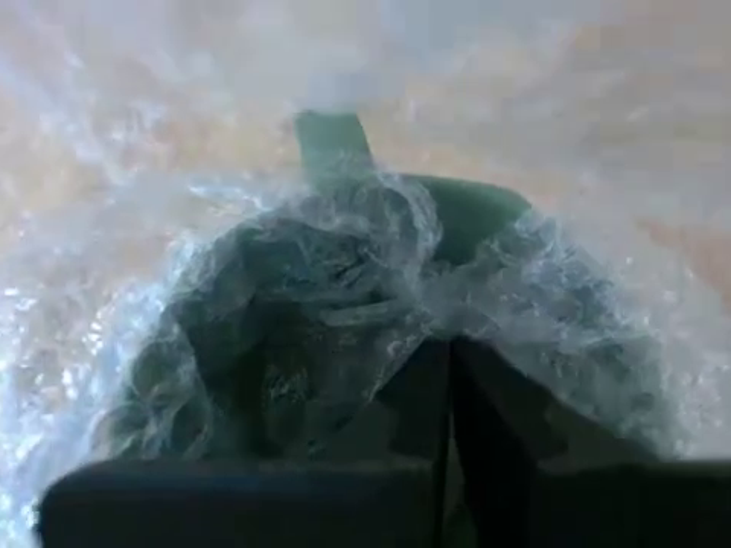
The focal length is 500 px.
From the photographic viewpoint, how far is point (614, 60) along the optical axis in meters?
0.205

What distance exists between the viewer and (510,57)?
202 millimetres

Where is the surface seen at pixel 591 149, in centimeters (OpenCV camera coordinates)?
(9.3, -5.1, 19.6)

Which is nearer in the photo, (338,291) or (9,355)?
(338,291)

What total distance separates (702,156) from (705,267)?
0.051 m

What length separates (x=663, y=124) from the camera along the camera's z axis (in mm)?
200

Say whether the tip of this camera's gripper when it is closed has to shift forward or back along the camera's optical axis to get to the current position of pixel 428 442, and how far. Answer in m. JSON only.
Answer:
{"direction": "back", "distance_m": 0.048}

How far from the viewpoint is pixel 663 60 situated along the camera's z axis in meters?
0.208

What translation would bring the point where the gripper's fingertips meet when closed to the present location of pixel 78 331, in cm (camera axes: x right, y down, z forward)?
(-11.4, 0.0, 6.2)

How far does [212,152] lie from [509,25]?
0.438 ft

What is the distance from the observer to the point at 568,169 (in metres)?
0.195

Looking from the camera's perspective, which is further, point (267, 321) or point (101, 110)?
point (101, 110)

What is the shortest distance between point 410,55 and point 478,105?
0.034 meters

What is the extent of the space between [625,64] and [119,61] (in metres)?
0.205

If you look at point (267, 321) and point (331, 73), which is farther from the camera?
point (331, 73)

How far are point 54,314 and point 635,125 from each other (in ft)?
0.758

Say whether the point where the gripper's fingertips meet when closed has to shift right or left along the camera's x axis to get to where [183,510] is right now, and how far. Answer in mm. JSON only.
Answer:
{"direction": "left", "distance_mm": 32}

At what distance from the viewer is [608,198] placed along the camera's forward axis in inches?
7.57

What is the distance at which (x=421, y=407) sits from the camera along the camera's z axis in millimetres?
70

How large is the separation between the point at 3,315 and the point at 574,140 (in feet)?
0.710

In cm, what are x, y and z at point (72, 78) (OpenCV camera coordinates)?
(-10.6, -7.1, 18.8)

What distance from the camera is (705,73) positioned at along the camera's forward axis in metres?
0.208

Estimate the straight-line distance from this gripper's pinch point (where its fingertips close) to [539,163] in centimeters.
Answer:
12.0

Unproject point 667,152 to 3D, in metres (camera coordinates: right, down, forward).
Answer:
(0.127, -0.051, 0.197)

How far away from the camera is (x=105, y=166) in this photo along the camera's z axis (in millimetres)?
182
